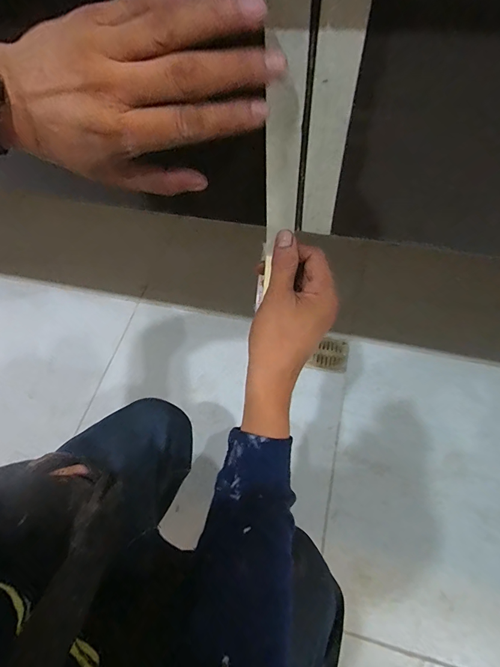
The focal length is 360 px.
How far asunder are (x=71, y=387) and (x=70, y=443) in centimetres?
41.8

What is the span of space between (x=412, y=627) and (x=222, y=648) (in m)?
0.549

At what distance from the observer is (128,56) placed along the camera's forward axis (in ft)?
0.615

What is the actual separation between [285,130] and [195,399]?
28.09 inches

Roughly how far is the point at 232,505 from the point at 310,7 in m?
0.336

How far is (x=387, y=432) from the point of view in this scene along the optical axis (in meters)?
0.806

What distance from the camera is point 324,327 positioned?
12.19 inches

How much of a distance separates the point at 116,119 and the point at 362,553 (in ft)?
2.577

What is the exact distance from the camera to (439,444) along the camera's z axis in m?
0.787

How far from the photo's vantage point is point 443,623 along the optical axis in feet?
2.069

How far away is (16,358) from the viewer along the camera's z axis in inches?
38.92

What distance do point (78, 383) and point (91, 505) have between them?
0.660 m

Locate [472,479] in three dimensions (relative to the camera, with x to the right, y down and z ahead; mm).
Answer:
(466, 306, 745)

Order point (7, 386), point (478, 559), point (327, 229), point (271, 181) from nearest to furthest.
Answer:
point (271, 181)
point (327, 229)
point (478, 559)
point (7, 386)

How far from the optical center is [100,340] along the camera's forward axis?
3.224 ft

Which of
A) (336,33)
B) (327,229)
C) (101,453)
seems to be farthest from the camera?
(101,453)

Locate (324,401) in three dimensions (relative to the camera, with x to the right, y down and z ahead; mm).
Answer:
(175, 161, 839)

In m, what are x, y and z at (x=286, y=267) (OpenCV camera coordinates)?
(0.031, -0.056, 0.305)

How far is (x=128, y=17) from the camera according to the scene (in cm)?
18.3

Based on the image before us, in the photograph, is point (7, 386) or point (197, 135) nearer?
point (197, 135)

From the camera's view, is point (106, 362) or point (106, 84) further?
point (106, 362)

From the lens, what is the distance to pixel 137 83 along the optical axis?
7.51 inches

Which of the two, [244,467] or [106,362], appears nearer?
[244,467]
